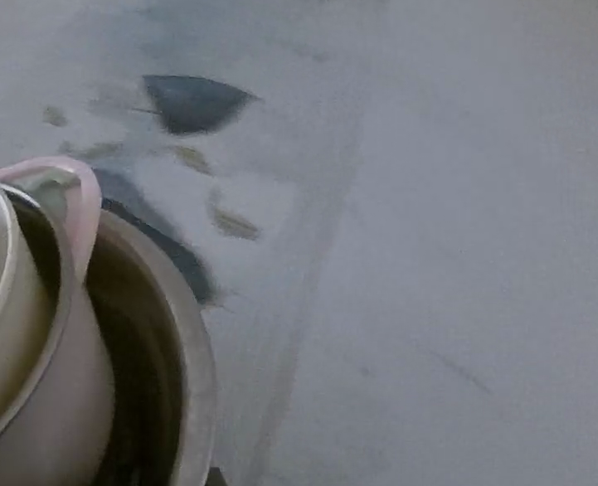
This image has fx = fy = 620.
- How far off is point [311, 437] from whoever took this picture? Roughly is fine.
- 305 millimetres
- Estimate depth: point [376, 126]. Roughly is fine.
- 456 millimetres
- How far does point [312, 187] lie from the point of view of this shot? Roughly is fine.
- 415 millimetres
